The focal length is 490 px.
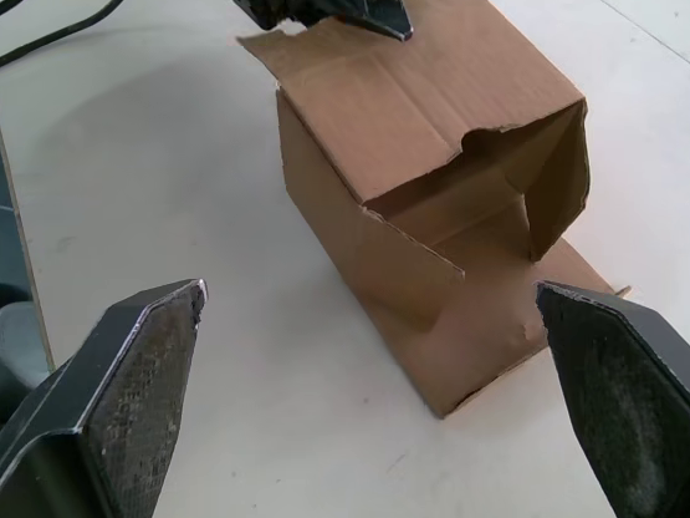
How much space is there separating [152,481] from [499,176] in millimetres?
207

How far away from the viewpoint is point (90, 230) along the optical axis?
0.248m

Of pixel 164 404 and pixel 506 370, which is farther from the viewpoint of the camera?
pixel 506 370

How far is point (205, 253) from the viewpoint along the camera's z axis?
23.6 centimetres

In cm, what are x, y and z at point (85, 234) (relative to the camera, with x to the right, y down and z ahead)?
(-13.3, -1.2, 24.7)

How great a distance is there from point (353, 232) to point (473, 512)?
0.111 meters

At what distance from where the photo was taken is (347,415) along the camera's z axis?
0.194m

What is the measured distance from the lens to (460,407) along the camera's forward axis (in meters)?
0.192

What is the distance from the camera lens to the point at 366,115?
0.609ft

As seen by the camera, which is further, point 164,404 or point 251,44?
point 251,44

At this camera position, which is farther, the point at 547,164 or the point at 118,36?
the point at 118,36

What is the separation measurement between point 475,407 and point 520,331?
1.51 inches

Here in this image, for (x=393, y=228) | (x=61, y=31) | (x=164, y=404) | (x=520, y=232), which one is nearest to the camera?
(x=164, y=404)

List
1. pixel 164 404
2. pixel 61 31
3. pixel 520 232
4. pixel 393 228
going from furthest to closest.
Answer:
1. pixel 61 31
2. pixel 520 232
3. pixel 393 228
4. pixel 164 404

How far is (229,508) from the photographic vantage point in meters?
0.180

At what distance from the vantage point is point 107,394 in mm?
61

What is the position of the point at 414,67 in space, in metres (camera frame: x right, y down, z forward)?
(0.028, -0.078, 0.198)

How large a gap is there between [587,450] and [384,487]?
0.374 ft

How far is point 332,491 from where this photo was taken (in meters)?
0.181

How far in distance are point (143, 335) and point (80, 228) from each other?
20.9 cm

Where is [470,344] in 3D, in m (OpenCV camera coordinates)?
(0.052, 0.036, 0.204)

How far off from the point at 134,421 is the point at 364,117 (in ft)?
0.474

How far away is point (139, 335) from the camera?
71 mm
